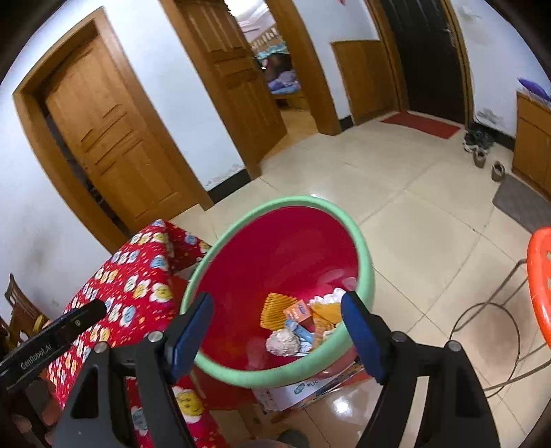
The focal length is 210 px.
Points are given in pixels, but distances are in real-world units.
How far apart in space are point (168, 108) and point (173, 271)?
1.214 meters

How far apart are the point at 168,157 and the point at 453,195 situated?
1907mm

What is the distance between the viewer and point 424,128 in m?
1.358

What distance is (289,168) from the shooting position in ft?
5.139

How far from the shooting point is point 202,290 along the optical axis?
0.955 ft

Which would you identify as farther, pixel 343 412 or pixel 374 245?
pixel 374 245

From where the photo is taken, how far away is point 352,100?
5.180 feet

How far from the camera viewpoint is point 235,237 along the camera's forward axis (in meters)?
0.327

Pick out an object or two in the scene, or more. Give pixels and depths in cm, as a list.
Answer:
- green-rimmed red plastic bin (276, 374): 14.7 cm

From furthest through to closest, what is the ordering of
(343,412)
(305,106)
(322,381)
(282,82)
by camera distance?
(282,82)
(305,106)
(343,412)
(322,381)

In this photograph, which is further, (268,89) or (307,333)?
(268,89)

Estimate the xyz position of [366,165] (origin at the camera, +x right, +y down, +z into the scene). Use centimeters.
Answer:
(59.9, -49.0, 124.7)

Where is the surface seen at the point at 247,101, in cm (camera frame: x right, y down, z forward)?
(-26.2, -125.8, 162.2)

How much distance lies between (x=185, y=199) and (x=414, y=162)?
1.771 m

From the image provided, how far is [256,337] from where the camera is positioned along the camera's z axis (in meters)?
0.369

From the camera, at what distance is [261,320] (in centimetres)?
39.5

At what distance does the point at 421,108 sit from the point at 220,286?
2587mm

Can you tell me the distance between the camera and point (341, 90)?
149.5cm
